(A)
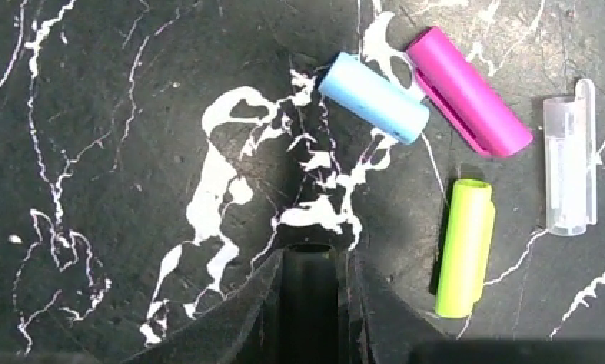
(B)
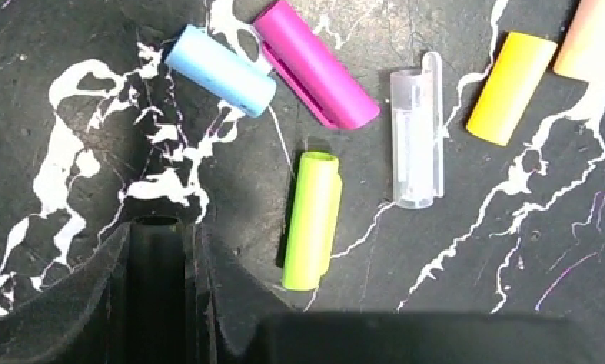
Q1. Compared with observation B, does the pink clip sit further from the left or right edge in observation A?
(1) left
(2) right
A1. 1

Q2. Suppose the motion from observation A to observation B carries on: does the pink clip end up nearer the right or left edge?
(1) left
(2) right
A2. 1

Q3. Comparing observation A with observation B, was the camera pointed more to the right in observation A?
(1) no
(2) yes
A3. 1

